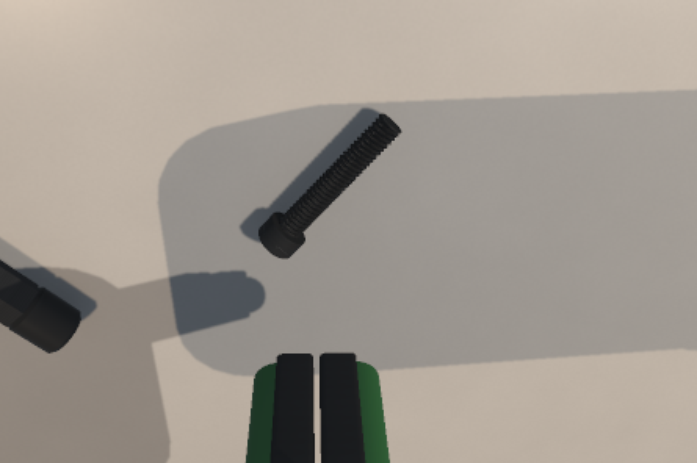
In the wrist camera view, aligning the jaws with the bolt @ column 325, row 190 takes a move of 0.2 cm right and 2.6 cm up.
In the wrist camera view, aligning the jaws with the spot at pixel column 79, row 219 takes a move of 5.1 cm left and 1.8 cm up.
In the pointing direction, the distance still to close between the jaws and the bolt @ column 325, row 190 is 2.5 cm.
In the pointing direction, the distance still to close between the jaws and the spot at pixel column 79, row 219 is 2.8 cm.
